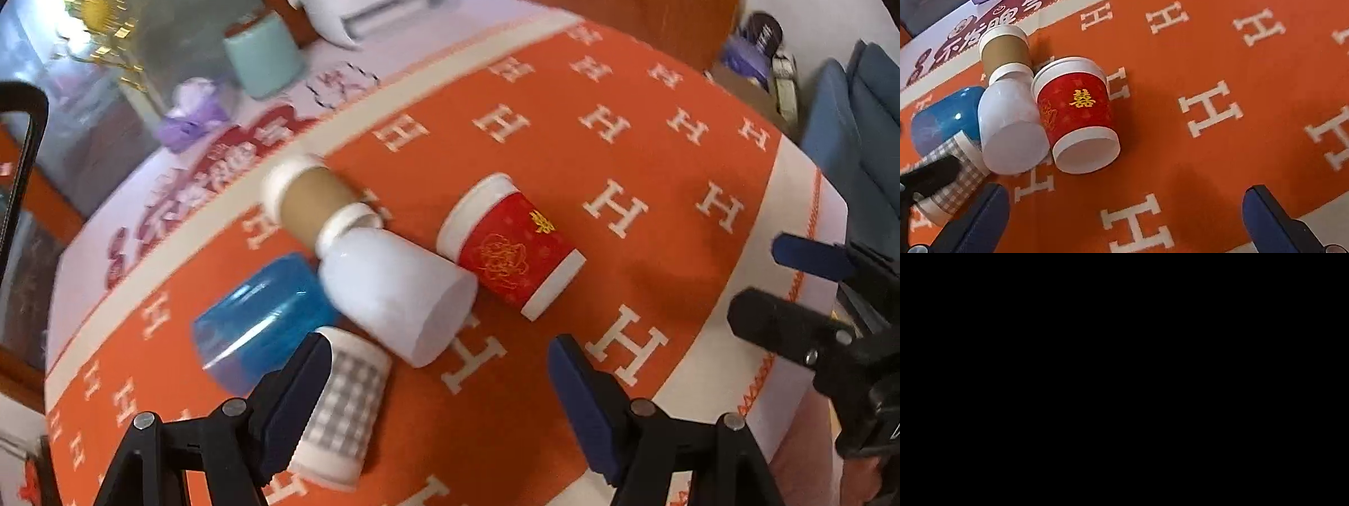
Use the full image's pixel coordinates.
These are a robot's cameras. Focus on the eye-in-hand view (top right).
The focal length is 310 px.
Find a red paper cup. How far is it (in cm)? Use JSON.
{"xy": [1076, 113], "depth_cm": 23.3}
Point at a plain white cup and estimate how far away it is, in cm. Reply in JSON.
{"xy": [1010, 121], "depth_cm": 25.8}
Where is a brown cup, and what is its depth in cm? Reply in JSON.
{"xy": [1005, 50], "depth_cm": 33.9}
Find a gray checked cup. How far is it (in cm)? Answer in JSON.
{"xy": [952, 179], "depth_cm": 15.6}
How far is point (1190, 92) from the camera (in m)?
0.278
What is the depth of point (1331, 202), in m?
0.172
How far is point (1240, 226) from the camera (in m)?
0.190
